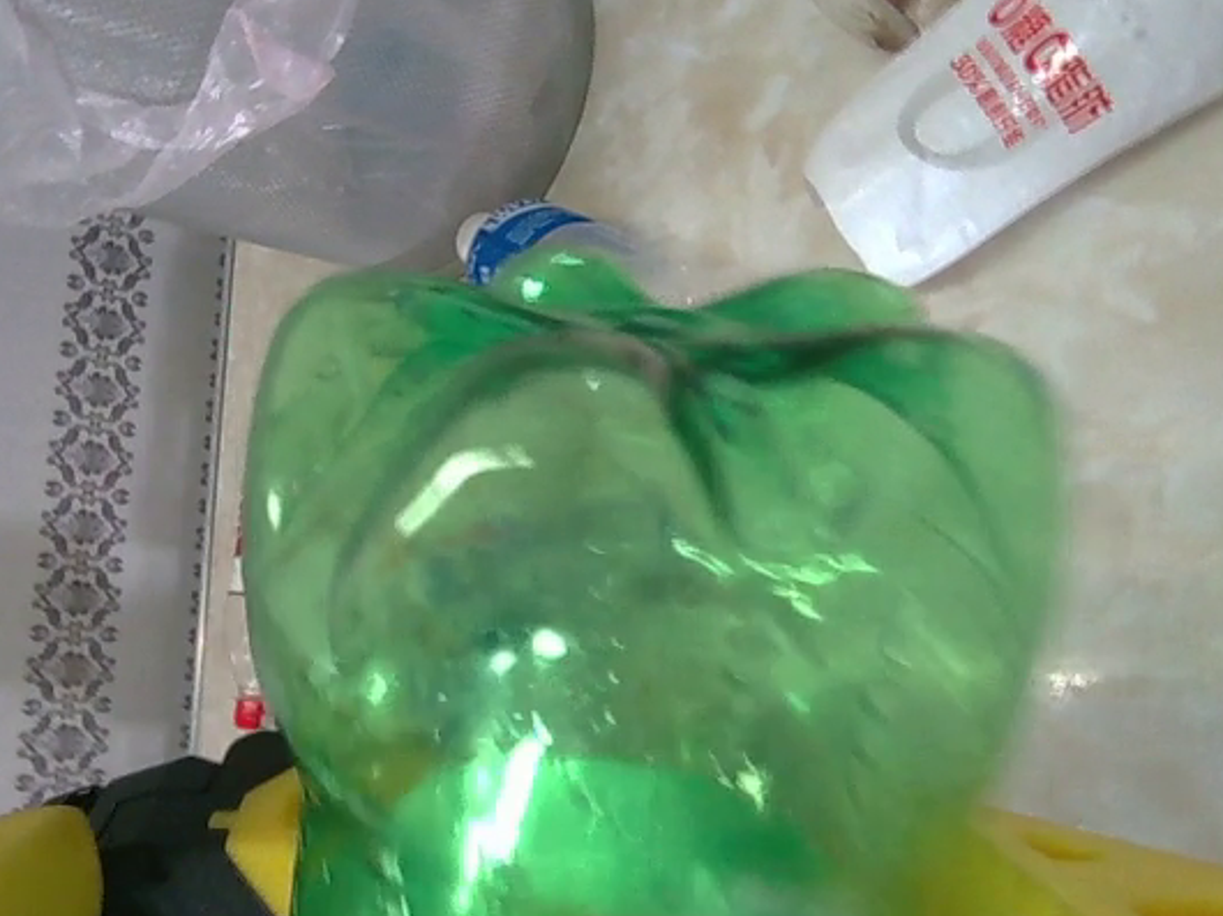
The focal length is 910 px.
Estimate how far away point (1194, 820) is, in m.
0.257
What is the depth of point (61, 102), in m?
0.316
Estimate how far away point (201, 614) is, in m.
0.764
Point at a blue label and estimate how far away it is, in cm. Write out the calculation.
Location: (520, 222)
Edge pixels: (467, 262), (560, 206)
Size in pixels = √((560 - 467)² + (262 - 206)²) = 109 px
Real size ≈ 5.0 cm
Depth = focal length × real size / size in pixels = 910 × 5.0 / 109 = 41.7 cm
